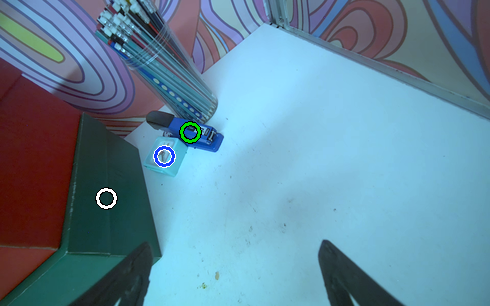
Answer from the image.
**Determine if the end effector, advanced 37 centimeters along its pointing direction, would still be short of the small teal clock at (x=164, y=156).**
no

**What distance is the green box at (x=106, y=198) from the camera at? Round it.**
22 centimeters

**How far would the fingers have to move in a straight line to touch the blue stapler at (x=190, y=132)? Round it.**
22 centimeters

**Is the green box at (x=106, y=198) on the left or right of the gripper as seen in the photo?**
left

